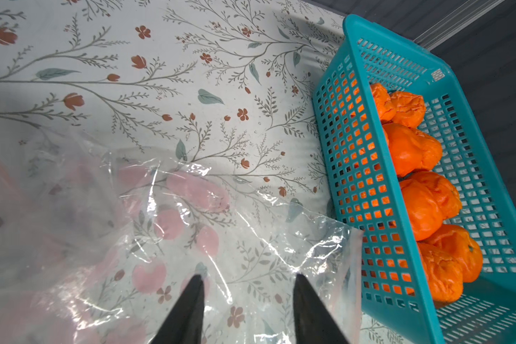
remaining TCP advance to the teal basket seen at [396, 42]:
0.30 metres
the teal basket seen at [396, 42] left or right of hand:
Right
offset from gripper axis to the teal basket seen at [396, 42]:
Right 0.21 metres, up 0.06 metres
